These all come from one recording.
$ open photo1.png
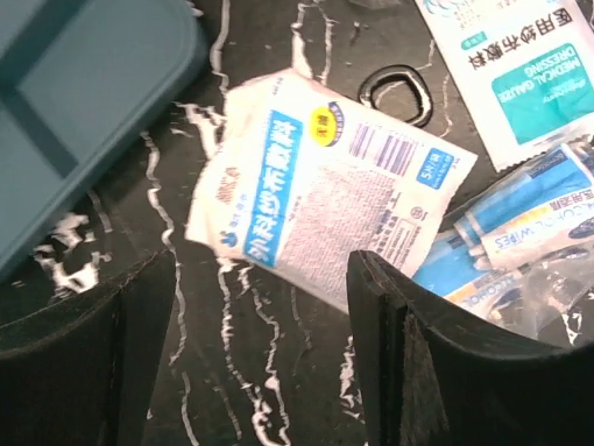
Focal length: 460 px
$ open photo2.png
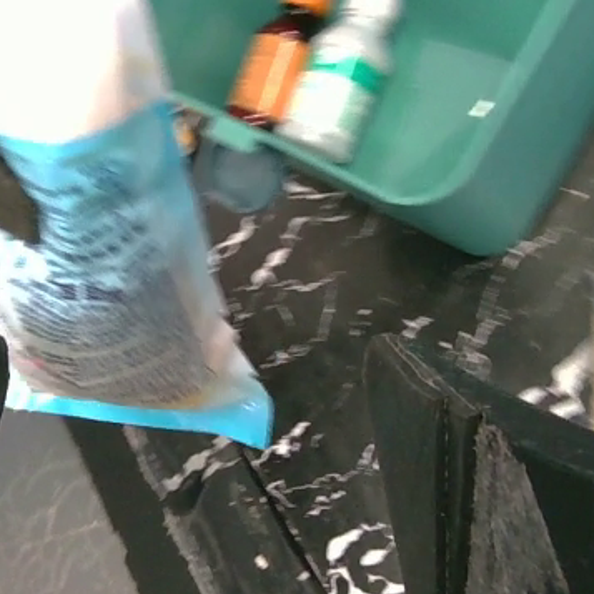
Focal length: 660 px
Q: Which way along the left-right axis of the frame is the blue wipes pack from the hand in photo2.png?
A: left
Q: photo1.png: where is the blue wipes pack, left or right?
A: right
